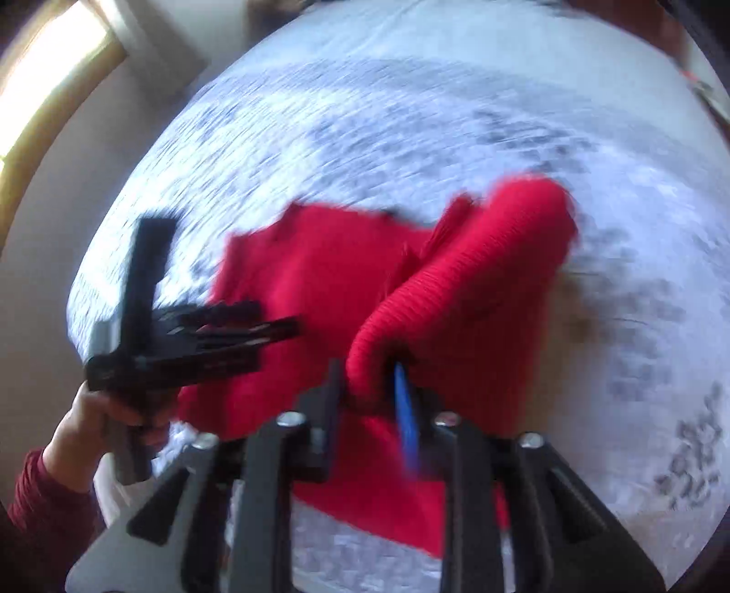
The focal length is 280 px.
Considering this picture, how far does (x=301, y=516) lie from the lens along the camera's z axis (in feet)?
0.663

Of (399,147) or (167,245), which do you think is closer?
(167,245)

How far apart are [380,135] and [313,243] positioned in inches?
7.95

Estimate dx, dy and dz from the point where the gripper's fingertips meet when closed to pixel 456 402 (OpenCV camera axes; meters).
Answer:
(0.066, 0.041, 0.064)

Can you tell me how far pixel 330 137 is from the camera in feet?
1.172

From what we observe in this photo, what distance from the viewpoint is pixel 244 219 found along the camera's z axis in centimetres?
33.3

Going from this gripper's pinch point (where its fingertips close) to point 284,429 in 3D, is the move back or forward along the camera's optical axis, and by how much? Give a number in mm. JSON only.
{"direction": "back", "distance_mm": 58}

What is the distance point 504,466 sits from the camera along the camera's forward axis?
61 mm

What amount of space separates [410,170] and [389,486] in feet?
1.096

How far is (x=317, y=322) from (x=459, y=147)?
0.282 m

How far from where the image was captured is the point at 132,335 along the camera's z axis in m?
0.116

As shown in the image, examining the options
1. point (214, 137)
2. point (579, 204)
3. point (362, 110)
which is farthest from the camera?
point (214, 137)

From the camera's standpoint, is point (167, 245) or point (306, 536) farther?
point (306, 536)

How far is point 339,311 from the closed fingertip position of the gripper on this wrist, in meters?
0.117

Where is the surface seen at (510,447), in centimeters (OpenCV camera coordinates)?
(4.2, 4.3, 6.5)

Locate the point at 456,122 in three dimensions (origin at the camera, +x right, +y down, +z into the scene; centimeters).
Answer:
(12.8, -25.3, 32.7)

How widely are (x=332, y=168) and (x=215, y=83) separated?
652 mm

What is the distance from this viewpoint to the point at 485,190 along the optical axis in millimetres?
285

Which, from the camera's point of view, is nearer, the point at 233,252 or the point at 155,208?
the point at 233,252

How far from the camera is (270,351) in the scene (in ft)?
0.772

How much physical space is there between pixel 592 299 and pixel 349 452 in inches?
10.58

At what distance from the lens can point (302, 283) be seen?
250 mm

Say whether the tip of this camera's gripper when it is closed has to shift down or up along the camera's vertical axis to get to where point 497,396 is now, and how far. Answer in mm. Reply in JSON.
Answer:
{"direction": "down", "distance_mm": 41}

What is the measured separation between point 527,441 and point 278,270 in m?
0.253

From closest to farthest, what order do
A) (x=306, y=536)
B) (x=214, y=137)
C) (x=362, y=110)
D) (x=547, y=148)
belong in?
(x=306, y=536) < (x=547, y=148) < (x=362, y=110) < (x=214, y=137)

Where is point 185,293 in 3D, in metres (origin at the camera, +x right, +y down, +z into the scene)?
(-0.231, -0.008, 0.306)

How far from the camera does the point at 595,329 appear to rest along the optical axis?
0.202 meters
